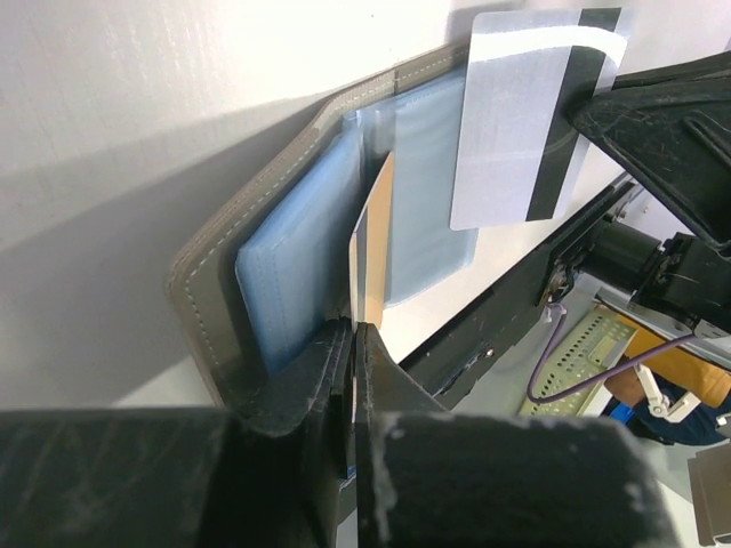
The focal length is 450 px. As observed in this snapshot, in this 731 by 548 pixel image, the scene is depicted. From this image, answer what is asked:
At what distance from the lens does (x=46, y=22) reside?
76 mm

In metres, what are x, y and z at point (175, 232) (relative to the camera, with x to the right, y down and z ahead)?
(-0.050, -0.012, 0.114)

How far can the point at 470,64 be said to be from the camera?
15.3cm

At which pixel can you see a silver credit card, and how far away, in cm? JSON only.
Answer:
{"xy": [519, 114], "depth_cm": 16.8}

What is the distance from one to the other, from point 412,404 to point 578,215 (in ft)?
1.322

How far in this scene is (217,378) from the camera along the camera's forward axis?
0.118 m

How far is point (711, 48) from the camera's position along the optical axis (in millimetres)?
470

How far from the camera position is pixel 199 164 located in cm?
11.0

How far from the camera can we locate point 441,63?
15.5cm

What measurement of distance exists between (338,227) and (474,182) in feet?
0.285

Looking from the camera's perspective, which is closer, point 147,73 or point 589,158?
point 147,73

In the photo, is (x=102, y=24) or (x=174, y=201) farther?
(x=174, y=201)

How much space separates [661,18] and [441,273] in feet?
0.825

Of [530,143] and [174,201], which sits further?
[530,143]

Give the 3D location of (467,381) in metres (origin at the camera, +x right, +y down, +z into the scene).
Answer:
(0.088, 0.094, 0.404)

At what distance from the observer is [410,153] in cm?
15.7

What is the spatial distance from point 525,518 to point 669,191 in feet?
0.624

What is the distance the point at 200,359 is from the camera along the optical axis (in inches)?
4.45
